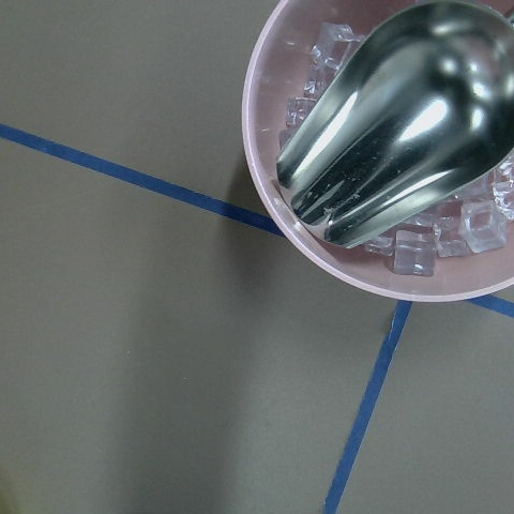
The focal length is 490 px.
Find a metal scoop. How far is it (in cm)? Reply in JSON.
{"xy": [427, 106], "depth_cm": 27.7}
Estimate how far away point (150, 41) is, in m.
0.369
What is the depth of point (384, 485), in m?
0.362
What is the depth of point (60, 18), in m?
0.373
